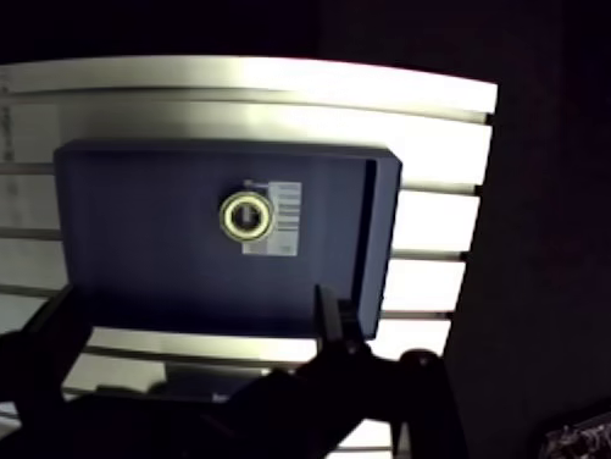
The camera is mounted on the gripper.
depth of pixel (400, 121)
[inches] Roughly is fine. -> 11
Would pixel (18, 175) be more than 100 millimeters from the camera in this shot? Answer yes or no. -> Yes
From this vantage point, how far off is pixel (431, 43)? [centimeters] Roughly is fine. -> 115
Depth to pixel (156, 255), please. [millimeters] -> 304
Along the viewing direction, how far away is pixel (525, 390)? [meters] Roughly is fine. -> 1.62
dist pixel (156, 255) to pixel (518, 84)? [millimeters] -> 1219
